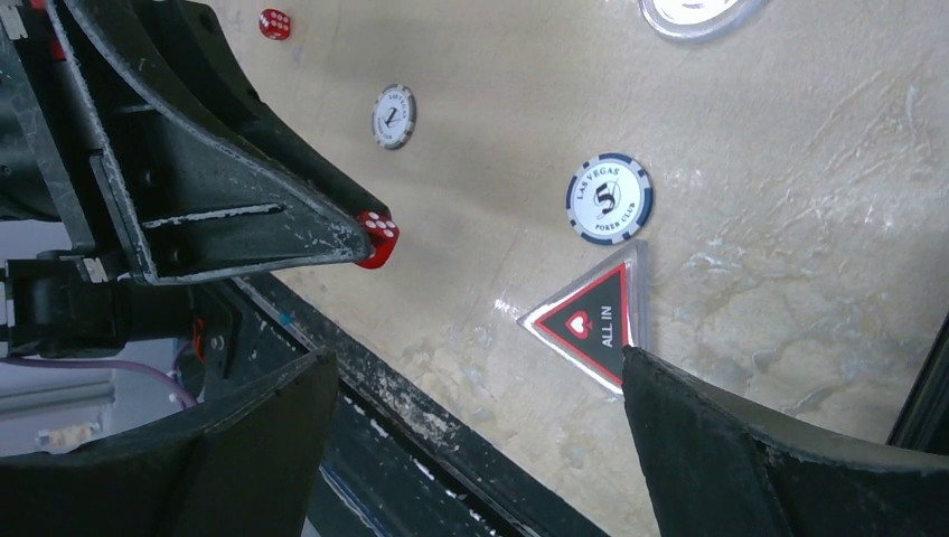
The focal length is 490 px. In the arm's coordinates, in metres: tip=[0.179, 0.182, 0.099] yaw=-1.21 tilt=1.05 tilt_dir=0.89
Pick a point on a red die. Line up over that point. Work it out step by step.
Red die: pixel (377, 223)
Spot straight below the gripper: (600, 340)
Gap right in the picture ≈ -0.060 m
Gap up in the picture ≈ 0.048 m
Picture right, in the arm's axes = (cos(yaw), sin(yaw)) = (cos(-1.21), sin(-1.21)) = (0.353, -0.936)
Picture up, in the arm's axes = (-sin(yaw), cos(yaw)) = (0.936, 0.353)
Move = gap right * picture right + gap up * picture up = -0.060 * (0.353, -0.936) + 0.048 * (0.936, 0.353) = (0.024, 0.073) m
Goal = tip + move = (0.179, 0.182) + (0.024, 0.073) = (0.203, 0.255) m
Distance to move = sqrt(0.024^2 + 0.073^2) = 0.077 m
Lined up before moving (within 0.02 m)? 0.077 >= 0.02, so no
